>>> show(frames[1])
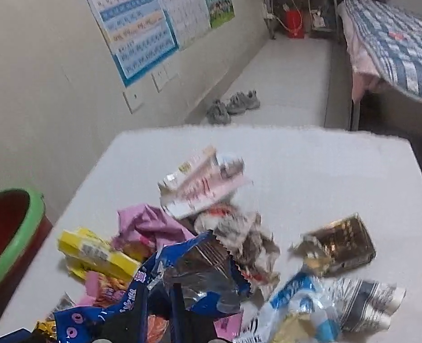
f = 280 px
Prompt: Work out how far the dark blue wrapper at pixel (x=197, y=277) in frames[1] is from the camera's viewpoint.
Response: 0.128 metres

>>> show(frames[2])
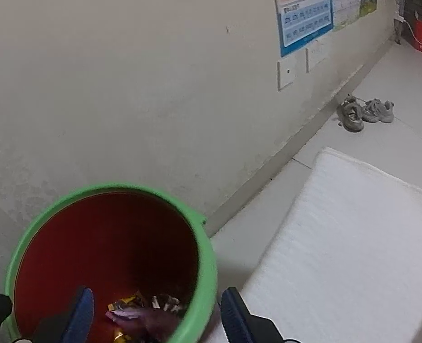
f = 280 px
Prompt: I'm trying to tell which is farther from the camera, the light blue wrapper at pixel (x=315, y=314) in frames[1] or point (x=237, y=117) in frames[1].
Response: point (x=237, y=117) in frames[1]

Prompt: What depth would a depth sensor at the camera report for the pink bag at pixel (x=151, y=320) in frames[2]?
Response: 0.378 metres

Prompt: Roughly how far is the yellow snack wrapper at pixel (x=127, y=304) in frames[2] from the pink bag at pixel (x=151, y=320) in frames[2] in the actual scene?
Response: 0.066 metres

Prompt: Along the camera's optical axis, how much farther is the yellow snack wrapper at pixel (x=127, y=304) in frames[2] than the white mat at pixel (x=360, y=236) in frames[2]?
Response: 0.157 metres

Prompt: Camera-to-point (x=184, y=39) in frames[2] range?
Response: 0.456 metres

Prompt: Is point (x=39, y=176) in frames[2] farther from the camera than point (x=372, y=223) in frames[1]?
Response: yes

